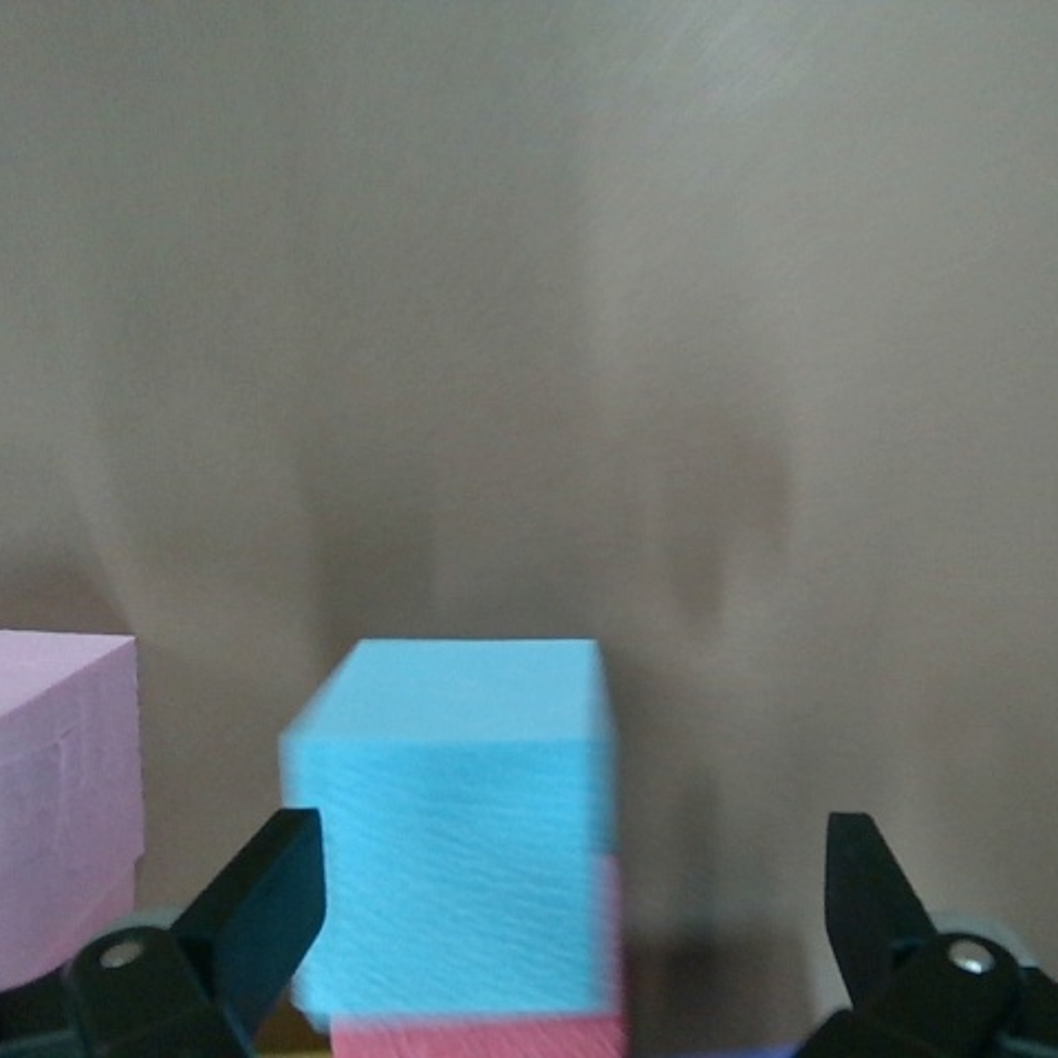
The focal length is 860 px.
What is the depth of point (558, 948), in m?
0.164
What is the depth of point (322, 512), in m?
0.208
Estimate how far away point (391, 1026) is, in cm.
16.7
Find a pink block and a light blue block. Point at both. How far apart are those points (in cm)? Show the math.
Pink block: pixel (27, 715), depth ≈ 17.2 cm
Light blue block: pixel (452, 761), depth ≈ 15.5 cm
Gap in the image plane ≈ 9.0 cm
Depth gap = 17.2 - 15.5 = 1.7 cm
Straight-line distance = √(gap in the image plane² + depth gap²) = √(9.0² + 1.7²) = 9.2 cm
